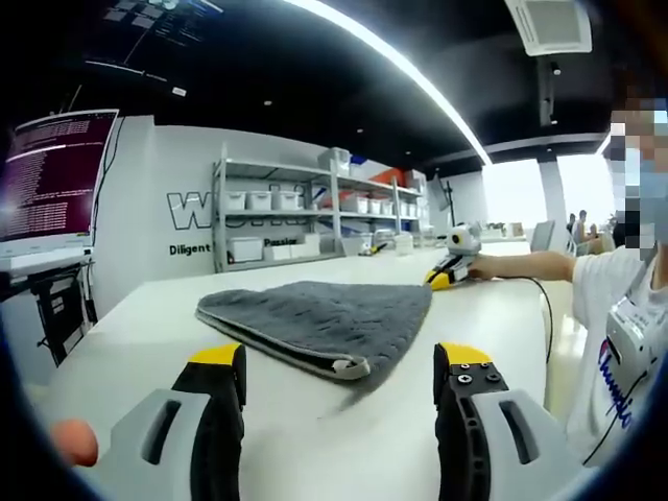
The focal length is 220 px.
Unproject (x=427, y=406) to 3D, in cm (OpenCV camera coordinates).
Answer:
(6.3, 11.1, 11.8)

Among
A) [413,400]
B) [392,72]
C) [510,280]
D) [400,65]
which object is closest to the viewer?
[413,400]

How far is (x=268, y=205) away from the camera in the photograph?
246.2 centimetres

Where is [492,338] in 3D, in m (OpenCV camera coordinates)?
(0.175, 0.101, 0.191)

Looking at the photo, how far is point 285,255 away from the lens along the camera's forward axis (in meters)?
2.52

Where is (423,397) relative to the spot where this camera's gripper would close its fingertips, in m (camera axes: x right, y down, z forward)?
(0.066, 0.060, 0.005)

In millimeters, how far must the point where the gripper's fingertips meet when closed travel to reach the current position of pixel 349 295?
278

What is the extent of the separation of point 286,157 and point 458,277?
333.9cm

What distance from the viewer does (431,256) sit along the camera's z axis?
113.3 cm

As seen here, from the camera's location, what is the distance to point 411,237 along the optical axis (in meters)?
1.36

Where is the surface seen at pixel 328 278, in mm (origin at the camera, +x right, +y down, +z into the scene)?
(-31, 91, 705)

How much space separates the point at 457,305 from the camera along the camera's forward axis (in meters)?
0.32

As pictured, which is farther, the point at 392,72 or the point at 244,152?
the point at 244,152

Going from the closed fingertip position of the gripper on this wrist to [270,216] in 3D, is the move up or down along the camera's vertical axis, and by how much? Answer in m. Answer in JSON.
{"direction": "up", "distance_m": 0.488}

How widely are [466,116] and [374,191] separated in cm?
245.0

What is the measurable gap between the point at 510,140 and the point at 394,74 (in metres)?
3.77

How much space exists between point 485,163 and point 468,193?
113.9 centimetres

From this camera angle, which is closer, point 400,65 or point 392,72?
point 400,65

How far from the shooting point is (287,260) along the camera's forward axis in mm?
2521

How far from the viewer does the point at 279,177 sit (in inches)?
116.03

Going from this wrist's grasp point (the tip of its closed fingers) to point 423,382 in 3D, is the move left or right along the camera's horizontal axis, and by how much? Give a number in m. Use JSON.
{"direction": "right", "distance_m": 0.073}

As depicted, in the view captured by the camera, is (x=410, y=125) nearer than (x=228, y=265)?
No

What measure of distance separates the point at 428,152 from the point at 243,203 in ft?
14.21

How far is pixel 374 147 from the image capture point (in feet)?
13.46

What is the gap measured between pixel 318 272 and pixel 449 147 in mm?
5044

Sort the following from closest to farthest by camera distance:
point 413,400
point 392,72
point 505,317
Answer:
point 413,400 → point 505,317 → point 392,72

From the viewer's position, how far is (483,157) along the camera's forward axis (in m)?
4.00
